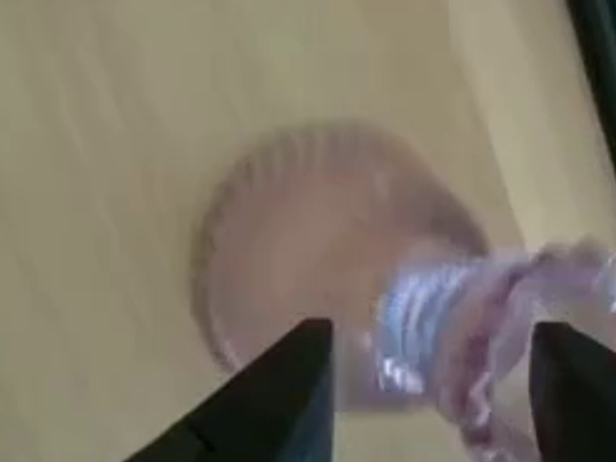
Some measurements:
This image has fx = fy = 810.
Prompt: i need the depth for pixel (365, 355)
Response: 20.4 cm

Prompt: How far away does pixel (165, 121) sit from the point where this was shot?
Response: 17.9 cm

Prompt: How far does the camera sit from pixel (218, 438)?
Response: 7.2 cm

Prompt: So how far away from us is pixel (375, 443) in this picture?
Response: 21.0 cm

